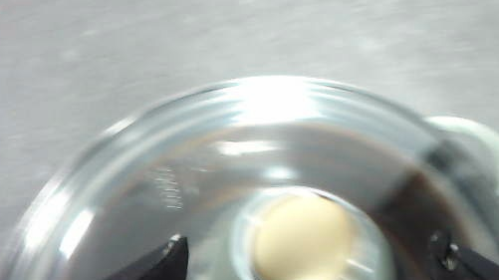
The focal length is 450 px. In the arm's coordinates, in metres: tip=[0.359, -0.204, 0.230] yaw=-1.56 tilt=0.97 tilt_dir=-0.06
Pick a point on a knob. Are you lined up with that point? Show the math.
Knob: at (303, 277)
Where the gripper would land, going straight down: (304, 274)
Gap right in the image ~ 0.000 m
Gap up in the image ~ -0.001 m
Image right, in the arm's axes = (cos(yaw), sin(yaw)) = (cos(-1.56), sin(-1.56)) = (0.011, -1.000)
Image up, in the arm's axes = (-sin(yaw), cos(yaw)) = (1.000, 0.011)
Move = gap right * image right + gap up * image up = 0.000 * (0.011, -1.000) + (-0.001) * (1.000, 0.011) = (-0.001, 0.000) m
Goal = tip + move = (0.359, -0.204) + (-0.001, 0.000) = (0.358, -0.204) m
Distance to move = sqrt((-0.001)**2 + 0.000**2) = 0.001 m
Lined up (within 0.02 m)? 0.001 < 0.02, so yes
